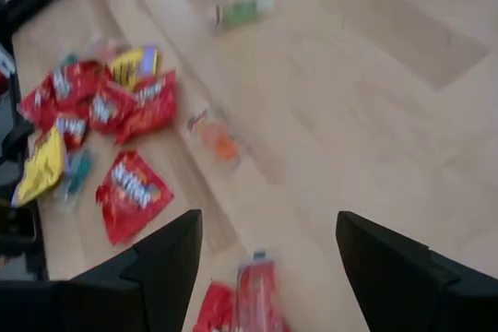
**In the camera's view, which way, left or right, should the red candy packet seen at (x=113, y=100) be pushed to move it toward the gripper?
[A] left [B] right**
B

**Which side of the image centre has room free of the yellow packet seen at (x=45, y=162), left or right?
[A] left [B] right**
B

